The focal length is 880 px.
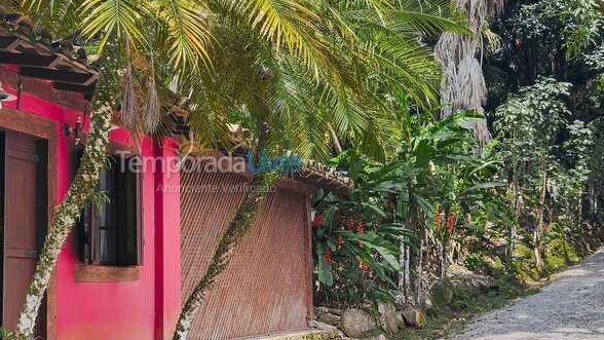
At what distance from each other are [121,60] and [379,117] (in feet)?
12.0

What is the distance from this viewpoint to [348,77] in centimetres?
685

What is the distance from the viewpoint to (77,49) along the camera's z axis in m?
6.81

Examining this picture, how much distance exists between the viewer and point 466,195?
17380mm

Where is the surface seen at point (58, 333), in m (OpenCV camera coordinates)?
(-2.14, 1.44, 7.53)

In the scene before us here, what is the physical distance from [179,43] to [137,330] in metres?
4.46

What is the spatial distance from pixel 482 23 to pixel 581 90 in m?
7.17

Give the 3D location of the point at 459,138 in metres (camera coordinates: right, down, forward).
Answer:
(2.78, -0.55, 16.11)

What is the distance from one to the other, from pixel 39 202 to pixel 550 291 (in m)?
13.4

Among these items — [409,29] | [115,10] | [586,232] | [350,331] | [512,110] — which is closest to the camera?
[115,10]

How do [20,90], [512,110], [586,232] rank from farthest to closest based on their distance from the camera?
[586,232], [512,110], [20,90]

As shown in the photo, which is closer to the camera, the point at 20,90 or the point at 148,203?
the point at 20,90

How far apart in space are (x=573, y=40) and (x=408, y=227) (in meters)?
4.15

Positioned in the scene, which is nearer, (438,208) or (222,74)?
(222,74)

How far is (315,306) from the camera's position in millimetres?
14861

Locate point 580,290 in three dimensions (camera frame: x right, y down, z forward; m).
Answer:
(5.50, 2.40, 18.03)

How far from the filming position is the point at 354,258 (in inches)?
575

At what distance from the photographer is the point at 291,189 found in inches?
522

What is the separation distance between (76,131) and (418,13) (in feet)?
11.7

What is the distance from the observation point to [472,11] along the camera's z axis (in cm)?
1913

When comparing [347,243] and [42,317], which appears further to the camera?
[347,243]

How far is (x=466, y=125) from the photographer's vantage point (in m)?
19.2

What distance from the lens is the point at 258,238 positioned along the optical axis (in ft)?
39.2
